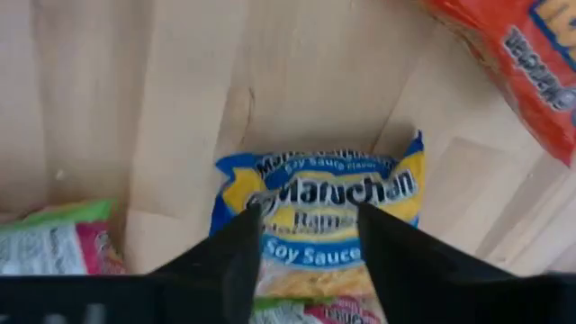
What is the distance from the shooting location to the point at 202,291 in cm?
4.6

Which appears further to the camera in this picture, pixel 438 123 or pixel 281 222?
pixel 438 123

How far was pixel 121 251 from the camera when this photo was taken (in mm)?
202

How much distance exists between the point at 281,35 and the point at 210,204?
0.111 metres

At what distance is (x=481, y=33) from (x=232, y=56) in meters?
0.108

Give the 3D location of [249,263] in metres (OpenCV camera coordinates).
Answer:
(-0.010, 0.027, 0.080)

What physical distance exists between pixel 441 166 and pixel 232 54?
14.9 centimetres

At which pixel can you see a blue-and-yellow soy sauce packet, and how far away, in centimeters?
(320, 211), 13.7 centimeters

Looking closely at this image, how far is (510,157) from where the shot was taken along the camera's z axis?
193mm

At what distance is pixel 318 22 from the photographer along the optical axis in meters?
0.140

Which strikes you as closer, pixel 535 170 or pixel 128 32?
pixel 128 32

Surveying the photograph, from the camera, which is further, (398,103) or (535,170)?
(535,170)

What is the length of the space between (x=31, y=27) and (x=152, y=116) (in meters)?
0.062

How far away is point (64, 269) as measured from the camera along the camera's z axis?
14.4 centimetres

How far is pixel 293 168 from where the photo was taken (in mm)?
142

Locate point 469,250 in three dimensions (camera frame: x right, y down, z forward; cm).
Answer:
(15.1, 7.2, 23.9)

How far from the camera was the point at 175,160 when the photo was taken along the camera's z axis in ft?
0.560

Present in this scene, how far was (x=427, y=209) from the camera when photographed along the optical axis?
0.210 meters
